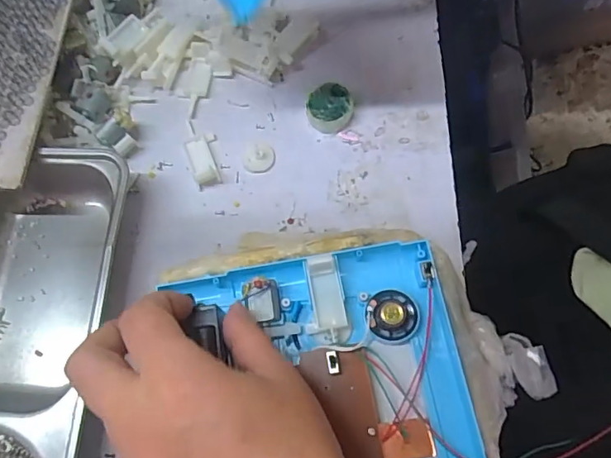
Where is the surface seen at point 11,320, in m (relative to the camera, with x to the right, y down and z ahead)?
(-0.197, 0.061, 0.325)

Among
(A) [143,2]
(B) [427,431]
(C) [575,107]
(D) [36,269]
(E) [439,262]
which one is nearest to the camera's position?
(B) [427,431]

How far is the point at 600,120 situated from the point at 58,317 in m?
0.962

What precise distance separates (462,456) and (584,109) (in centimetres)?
86.2

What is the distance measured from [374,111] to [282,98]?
0.070 metres

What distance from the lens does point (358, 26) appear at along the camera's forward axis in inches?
15.91

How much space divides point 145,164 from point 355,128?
0.157 meters

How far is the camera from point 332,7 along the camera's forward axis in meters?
0.403

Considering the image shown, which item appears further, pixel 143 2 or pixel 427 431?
pixel 143 2

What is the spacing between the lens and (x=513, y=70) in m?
0.727

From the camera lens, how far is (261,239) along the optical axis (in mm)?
305

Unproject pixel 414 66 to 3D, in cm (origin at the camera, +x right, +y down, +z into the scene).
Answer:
(8.3, -12.4, 39.1)

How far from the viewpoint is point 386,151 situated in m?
0.365

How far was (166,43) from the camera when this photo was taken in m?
0.392

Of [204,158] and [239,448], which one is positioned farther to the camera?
[204,158]

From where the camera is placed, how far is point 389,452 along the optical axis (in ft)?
0.860

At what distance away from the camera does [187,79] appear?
1.276 feet

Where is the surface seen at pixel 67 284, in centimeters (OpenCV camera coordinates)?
(-16.3, 3.8, 33.5)

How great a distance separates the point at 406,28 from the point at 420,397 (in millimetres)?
281

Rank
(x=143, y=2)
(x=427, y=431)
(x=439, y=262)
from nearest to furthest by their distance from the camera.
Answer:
(x=427, y=431) → (x=439, y=262) → (x=143, y=2)

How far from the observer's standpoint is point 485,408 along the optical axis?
27.3 centimetres

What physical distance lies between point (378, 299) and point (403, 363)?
3.9 cm

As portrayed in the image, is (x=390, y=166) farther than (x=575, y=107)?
No
